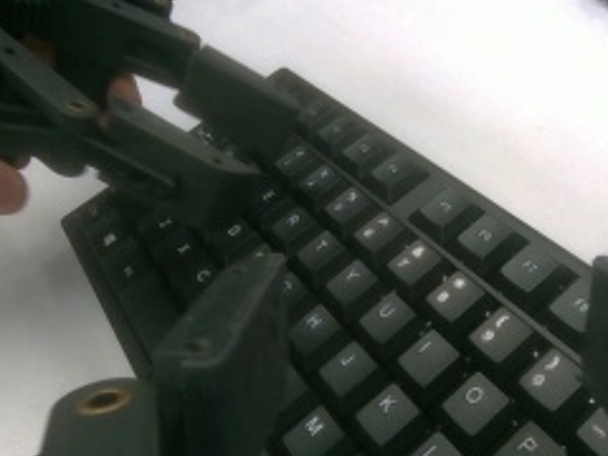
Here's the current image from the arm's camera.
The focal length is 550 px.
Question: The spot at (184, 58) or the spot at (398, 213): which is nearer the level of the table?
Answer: The spot at (398, 213) is lower.

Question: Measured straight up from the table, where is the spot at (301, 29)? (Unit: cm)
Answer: Its height is 0.0 cm.

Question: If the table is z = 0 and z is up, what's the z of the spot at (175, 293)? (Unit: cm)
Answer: It's 1.6 cm up.

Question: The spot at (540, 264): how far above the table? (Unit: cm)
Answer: It's 2.3 cm up.

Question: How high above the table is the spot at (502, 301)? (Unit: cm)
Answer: It's 1.9 cm up.

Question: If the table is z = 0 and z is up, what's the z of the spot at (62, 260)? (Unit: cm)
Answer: Its height is 0.0 cm.

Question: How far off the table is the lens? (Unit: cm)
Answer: The camera is at 16.0 cm.

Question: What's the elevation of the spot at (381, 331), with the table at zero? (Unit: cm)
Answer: Its height is 2.2 cm.

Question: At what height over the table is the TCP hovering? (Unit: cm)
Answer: The drop is 6.8 cm.

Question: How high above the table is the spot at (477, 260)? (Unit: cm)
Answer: It's 2.2 cm up.

